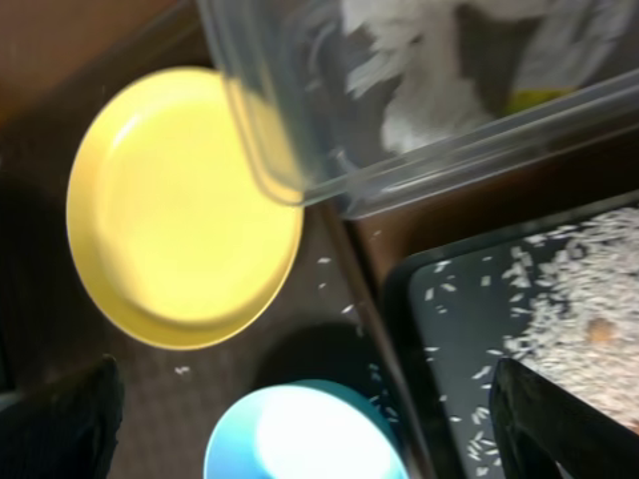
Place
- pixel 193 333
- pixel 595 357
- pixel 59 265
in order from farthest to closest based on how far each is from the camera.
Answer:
pixel 59 265
pixel 193 333
pixel 595 357

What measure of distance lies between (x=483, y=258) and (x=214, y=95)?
7.74 inches

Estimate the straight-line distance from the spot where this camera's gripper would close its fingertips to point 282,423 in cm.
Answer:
20.5

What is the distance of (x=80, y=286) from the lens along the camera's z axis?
331mm

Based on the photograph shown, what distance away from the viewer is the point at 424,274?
0.829 ft

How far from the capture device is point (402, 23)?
232mm

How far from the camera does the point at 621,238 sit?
0.223m

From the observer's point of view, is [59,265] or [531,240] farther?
[59,265]

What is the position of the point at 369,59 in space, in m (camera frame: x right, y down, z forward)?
(0.028, -0.102, 0.245)

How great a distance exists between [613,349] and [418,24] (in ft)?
0.639

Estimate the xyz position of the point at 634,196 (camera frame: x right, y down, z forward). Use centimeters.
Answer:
(15.7, -2.2, 22.1)

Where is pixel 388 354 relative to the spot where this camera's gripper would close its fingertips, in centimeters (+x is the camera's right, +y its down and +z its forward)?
(4.4, 3.3, 16.2)

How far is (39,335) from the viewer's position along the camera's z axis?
13.57 inches

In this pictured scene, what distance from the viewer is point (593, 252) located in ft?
0.746

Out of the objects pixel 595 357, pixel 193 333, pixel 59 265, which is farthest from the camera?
pixel 59 265

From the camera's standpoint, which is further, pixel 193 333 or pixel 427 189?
pixel 193 333

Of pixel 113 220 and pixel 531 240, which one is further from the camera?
pixel 113 220

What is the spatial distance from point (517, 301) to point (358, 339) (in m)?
0.092

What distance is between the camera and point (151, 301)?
0.308 m

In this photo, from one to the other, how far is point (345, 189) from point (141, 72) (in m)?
0.226

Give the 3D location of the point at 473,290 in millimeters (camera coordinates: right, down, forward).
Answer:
(86, 29, 246)

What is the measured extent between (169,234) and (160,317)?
0.195 ft

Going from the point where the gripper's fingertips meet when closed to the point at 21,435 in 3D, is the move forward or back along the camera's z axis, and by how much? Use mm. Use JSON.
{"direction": "back", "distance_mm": 27}

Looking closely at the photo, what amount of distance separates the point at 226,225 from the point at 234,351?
0.086m

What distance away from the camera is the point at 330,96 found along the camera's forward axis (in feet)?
0.864

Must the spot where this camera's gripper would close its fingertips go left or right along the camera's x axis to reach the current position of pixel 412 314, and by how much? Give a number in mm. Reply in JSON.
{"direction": "right", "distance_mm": 58}

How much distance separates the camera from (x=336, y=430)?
0.269 meters
